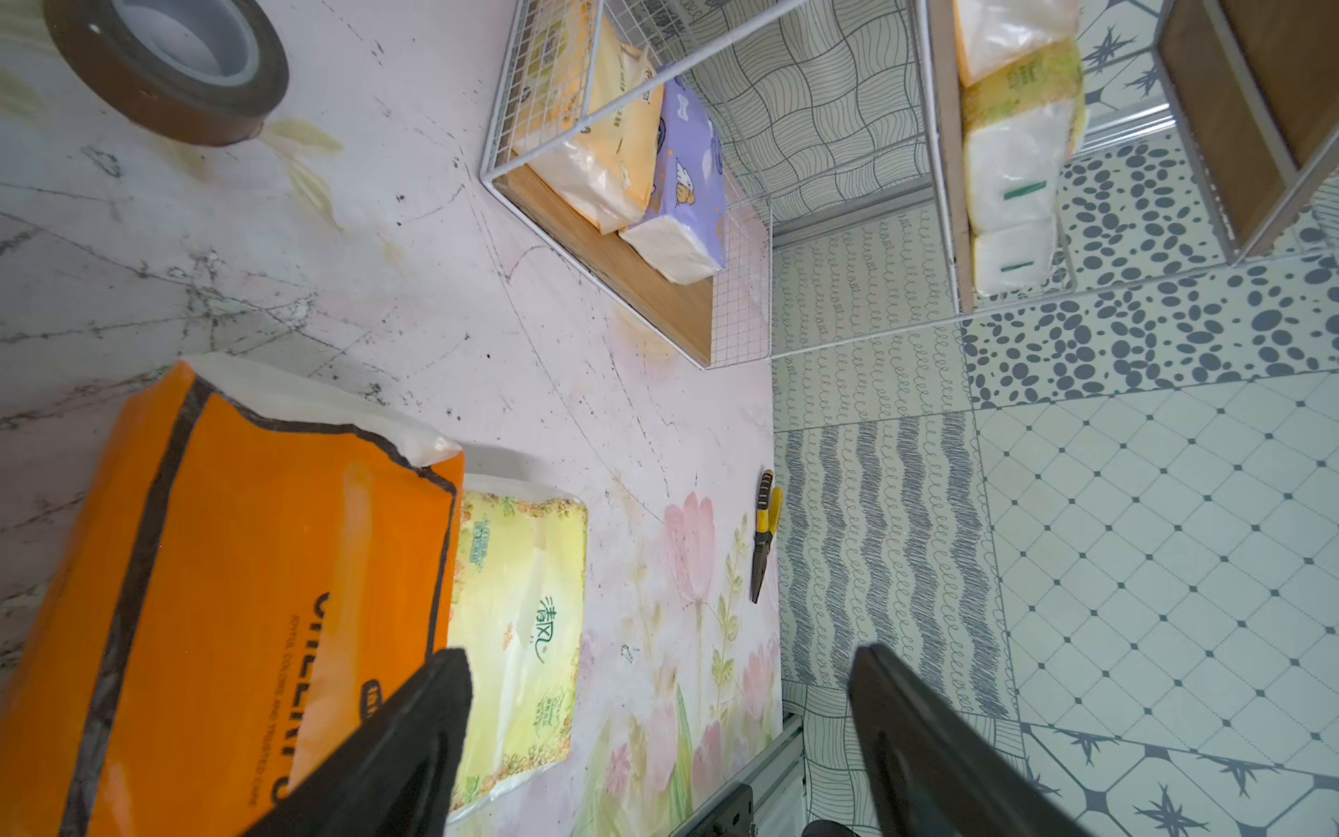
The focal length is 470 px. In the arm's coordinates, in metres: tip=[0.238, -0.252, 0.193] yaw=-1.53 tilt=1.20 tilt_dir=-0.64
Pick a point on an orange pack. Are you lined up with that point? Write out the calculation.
Orange pack: pixel (248, 602)
Going straight down, the gripper lands at: (411, 645)
Error right in the picture ≈ -0.041 m
Error up in the picture ≈ 0.012 m
Picture right, in the arm's axes = (cos(yaw), sin(yaw)) = (cos(-1.53), sin(-1.53)) = (0.041, -0.999)
Picture up, in the arm's axes = (-sin(yaw), cos(yaw)) = (0.999, 0.041)
Move = error right · picture right + error up · picture up = -0.041 · (0.041, -0.999) + 0.012 · (0.999, 0.041) = (0.010, 0.041) m
Goal = tip + move = (0.238, -0.252) + (0.010, 0.041) = (0.248, -0.211) m
Distance to move = √(0.010² + 0.041²) = 0.042 m
Lined up (within 0.02 m)? 0.042 ≥ 0.02, so no
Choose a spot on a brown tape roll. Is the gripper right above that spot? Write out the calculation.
Brown tape roll: pixel (183, 62)
Going straight down, the gripper lands at: (411, 645)
Error right in the picture ≈ -0.079 m
Error up in the picture ≈ 0.185 m
Picture right, in the arm's axes = (cos(yaw), sin(yaw)) = (cos(-1.53), sin(-1.53)) = (0.041, -0.999)
Picture up, in the arm's axes = (-sin(yaw), cos(yaw)) = (0.999, 0.041)
Move = error right · picture right + error up · picture up = -0.079 · (0.041, -0.999) + 0.185 · (0.999, 0.041) = (0.182, 0.087) m
Goal = tip + move = (0.238, -0.252) + (0.182, 0.087) = (0.420, -0.165) m
Distance to move = √(0.182² + 0.087²) = 0.202 m
Lined up (within 0.02 m)? 0.202 ≥ 0.02, so no
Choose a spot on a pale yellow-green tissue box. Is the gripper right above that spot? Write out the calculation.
Pale yellow-green tissue box: pixel (518, 594)
Going straight down, the gripper lands at: (411, 645)
Error right in the picture ≈ 0.064 m
Error up in the picture ≈ 0.012 m
Picture right, in the arm's axes = (cos(yaw), sin(yaw)) = (cos(-1.53), sin(-1.53)) = (0.041, -0.999)
Picture up, in the arm's axes = (-sin(yaw), cos(yaw)) = (0.999, 0.041)
Move = error right · picture right + error up · picture up = 0.064 · (0.041, -0.999) + 0.012 · (0.999, 0.041) = (0.015, -0.063) m
Goal = tip + move = (0.238, -0.252) + (0.015, -0.063) = (0.253, -0.315) m
Distance to move = √(0.015² + (-0.063)²) = 0.065 m
Lined up (within 0.02 m)? 0.065 ≥ 0.02, so no
